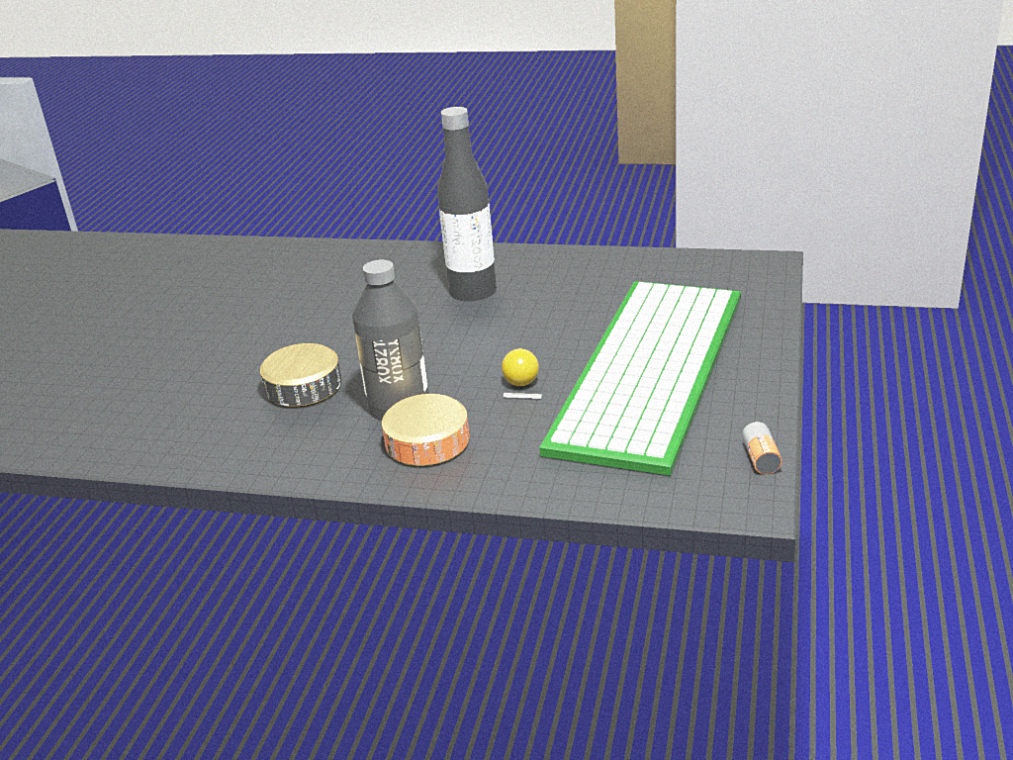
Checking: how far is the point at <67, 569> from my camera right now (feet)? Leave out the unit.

8.2

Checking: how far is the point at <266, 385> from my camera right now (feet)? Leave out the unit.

4.0

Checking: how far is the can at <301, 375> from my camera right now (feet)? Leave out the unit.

4.0

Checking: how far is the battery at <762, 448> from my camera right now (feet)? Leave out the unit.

3.5

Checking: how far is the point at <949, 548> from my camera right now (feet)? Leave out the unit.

7.7

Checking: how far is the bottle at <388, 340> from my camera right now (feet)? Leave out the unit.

3.7

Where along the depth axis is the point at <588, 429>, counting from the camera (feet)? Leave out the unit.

3.7

